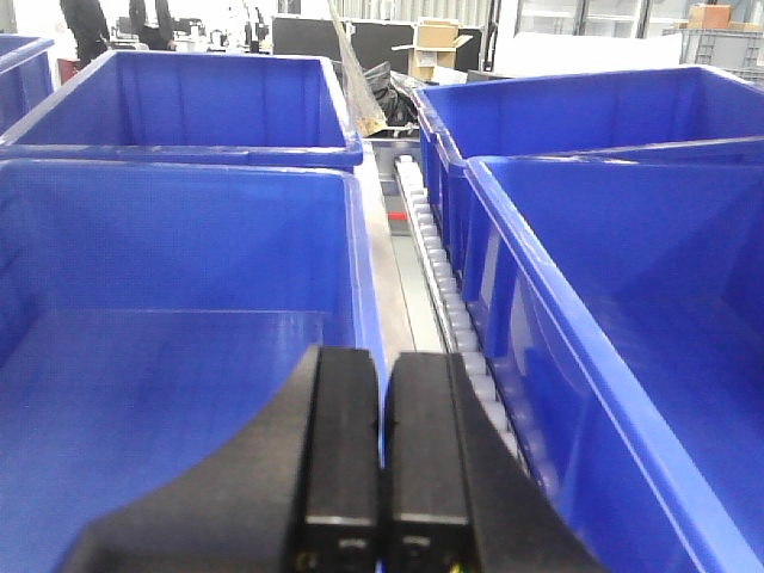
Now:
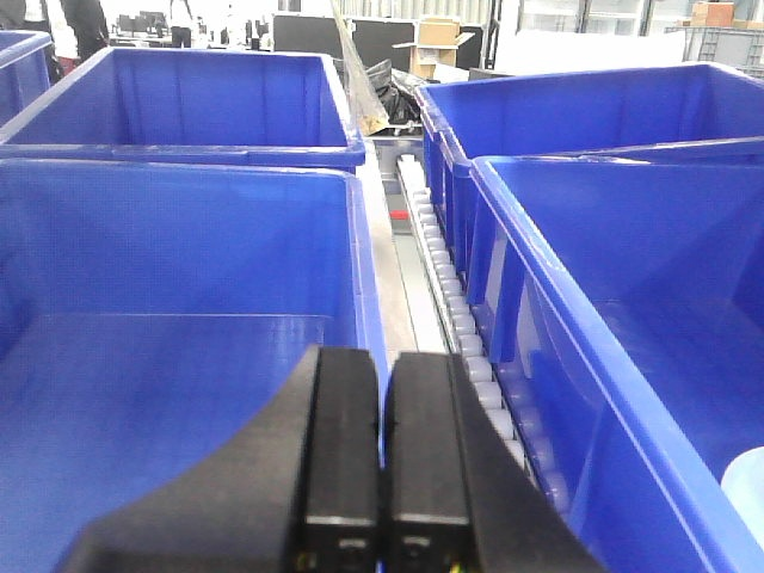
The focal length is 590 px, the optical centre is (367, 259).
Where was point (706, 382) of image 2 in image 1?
[695, 376]
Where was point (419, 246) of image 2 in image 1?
[416, 245]
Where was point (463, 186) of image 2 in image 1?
[458, 186]
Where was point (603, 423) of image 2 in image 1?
[589, 410]
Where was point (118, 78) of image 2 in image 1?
[121, 80]
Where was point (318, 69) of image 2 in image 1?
[317, 72]
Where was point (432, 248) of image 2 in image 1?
[429, 247]
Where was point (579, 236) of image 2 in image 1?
[572, 235]
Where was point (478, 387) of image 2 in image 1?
[473, 381]
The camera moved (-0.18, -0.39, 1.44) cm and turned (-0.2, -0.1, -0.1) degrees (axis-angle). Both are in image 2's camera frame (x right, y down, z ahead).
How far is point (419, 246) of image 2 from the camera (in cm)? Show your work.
In image 1: (416, 245)
Lens distortion: small
Corrected for the turn = (416, 245) rotated by (0.2, 0.1, 0.1) degrees = (417, 243)
Parallax in y = 243 - 246 = -3 px, too small to triangulate
Depth by eye ≈ 82.5 cm
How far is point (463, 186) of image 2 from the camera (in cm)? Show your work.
In image 1: (458, 186)
Lens distortion: small
Corrected for the turn = (458, 186) rotated by (0.2, 0.1, 0.1) degrees = (459, 184)
Parallax in x = 459 - 463 = -4 px, too small to triangulate
Depth by eye ≈ 63.8 cm
